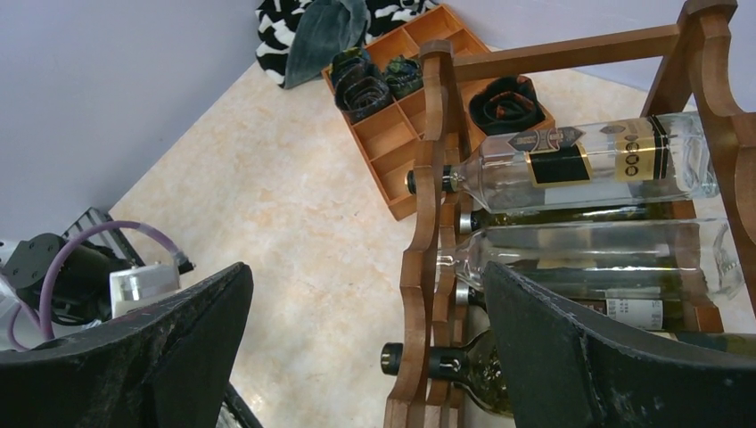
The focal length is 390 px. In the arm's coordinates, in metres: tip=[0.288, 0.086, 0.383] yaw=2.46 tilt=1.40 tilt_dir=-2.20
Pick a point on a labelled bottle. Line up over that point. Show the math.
Labelled bottle: pixel (634, 160)
Where the gripper would land: (429, 342)
Offset right in the image: about 0.176 m
Offset up in the image: about 0.142 m
Image right, in the arm's axes = (cos(yaw), sin(yaw)) = (cos(2.46), sin(2.46)) = (-0.777, 0.630)
Image up, in the arm's axes = (-sin(yaw), cos(yaw)) = (-0.630, -0.777)
Move = offset right * image right + offset up * image up = 0.176 * (-0.777, 0.630) + 0.142 * (-0.630, -0.777) = (-0.226, 0.001) m
Target = tip + move = (0.288, 0.086) + (-0.226, 0.001) = (0.062, 0.087) m
Length of the move = sqrt((-0.226)^2 + 0.001^2) = 0.226 m
Lined up before moving (within 0.02 m)? 0.226 >= 0.02, so no
